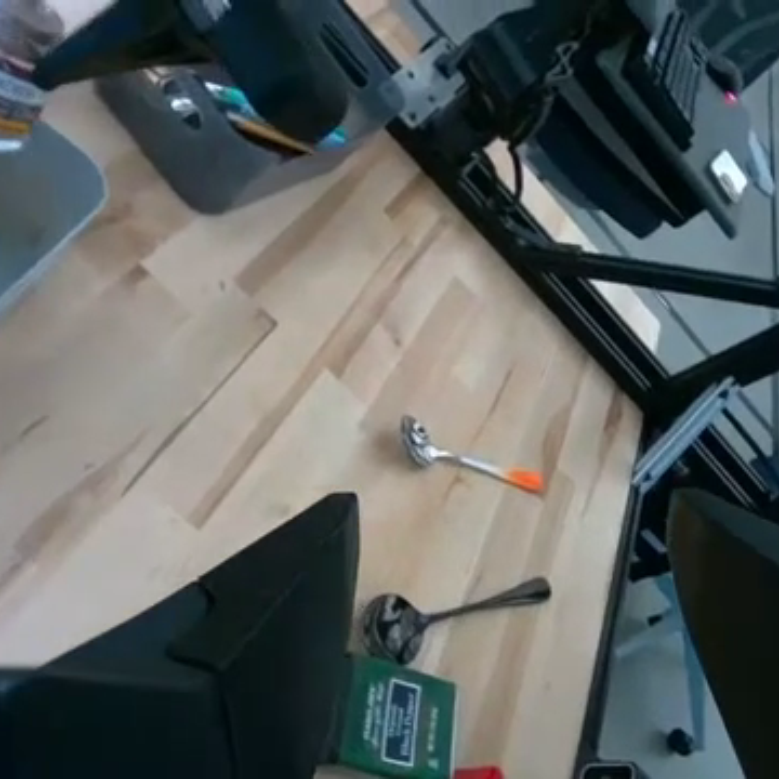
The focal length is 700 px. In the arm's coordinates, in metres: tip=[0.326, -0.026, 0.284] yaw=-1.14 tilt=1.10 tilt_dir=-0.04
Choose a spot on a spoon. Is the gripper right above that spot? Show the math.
Spoon: at (397, 624)
Going straight down, the gripper lands at: (19, 721)
Error right in the picture ≈ 0.189 m
Error up in the picture ≈ 0.072 m
Picture right, in the arm's axes = (cos(yaw), sin(yaw)) = (cos(-1.14), sin(-1.14)) = (0.418, -0.909)
Picture up, in the arm's axes = (-sin(yaw), cos(yaw)) = (0.909, 0.418)
Move = error right × picture right + error up × picture up = 0.189 × (0.418, -0.909) + 0.072 × (0.909, 0.418) = (0.144, -0.142) m
Goal = tip + move = (0.326, -0.026) + (0.144, -0.142) = (0.470, -0.168) m
Length of the move = √(0.144² + (-0.142)²) = 0.202 m
Lined up (within 0.02 m)? 0.202 ≥ 0.02, so no
